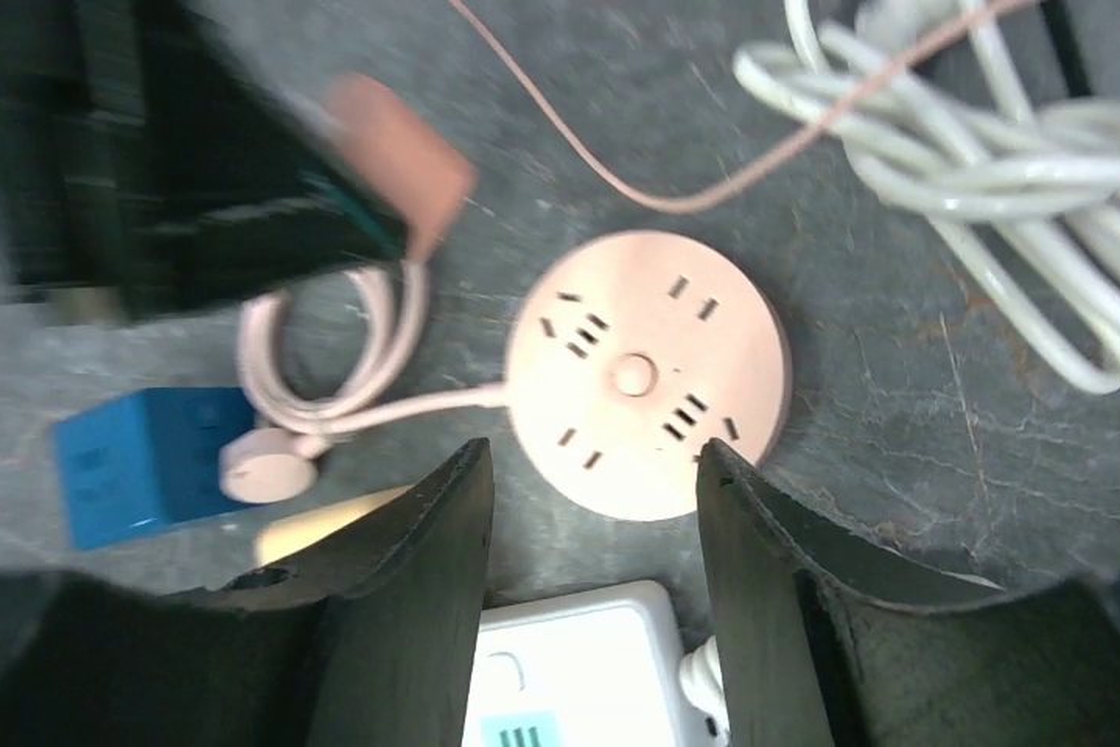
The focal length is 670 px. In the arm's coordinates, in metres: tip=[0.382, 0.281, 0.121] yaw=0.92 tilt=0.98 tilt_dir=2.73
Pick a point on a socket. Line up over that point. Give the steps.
Socket: at (647, 369)
Where the gripper would land: (679, 436)
Offset right in the picture ≈ -0.011 m
Offset up in the picture ≈ 0.023 m
Picture right, in the arm's axes = (cos(yaw), sin(yaw)) = (cos(0.92), sin(0.92)) = (0.606, 0.796)
Picture up, in the arm's axes = (-sin(yaw), cos(yaw)) = (-0.796, 0.606)
Move = offset right × picture right + offset up × picture up = -0.011 × (0.606, 0.796) + 0.023 × (-0.796, 0.606) = (-0.025, 0.005) m
Target = tip + move = (0.382, 0.281) + (-0.025, 0.005) = (0.357, 0.286) m
Distance to move = √((-0.025)² + 0.005²) = 0.025 m
Lined up already (within 0.02 m)? 0.025 ≥ 0.02, so no
